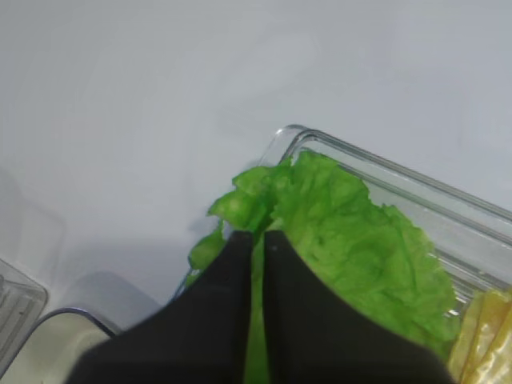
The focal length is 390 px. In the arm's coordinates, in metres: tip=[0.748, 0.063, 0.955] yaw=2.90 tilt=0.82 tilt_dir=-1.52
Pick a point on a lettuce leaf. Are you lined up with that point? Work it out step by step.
Lettuce leaf: pixel (352, 232)
Going straight down, the gripper lands at: (311, 296)
Gap right in the picture ~ 0.027 m
Gap up in the picture ~ 0.023 m
Picture right, in the arm's axes = (cos(yaw), sin(yaw)) = (cos(2.90), sin(2.90)) = (-0.971, 0.239)
Picture up, in the arm's axes = (-sin(yaw), cos(yaw)) = (-0.239, -0.971)
Move = gap right * picture right + gap up * picture up = 0.027 * (-0.971, 0.239) + 0.023 * (-0.239, -0.971) = (-0.032, -0.016) m
Goal = tip + move = (0.748, 0.063) + (-0.032, -0.016) = (0.716, 0.047) m
Distance to move = sqrt((-0.032)**2 + (-0.016)**2) = 0.036 m
Lined up (within 0.02 m)? 0.036 >= 0.02, so no
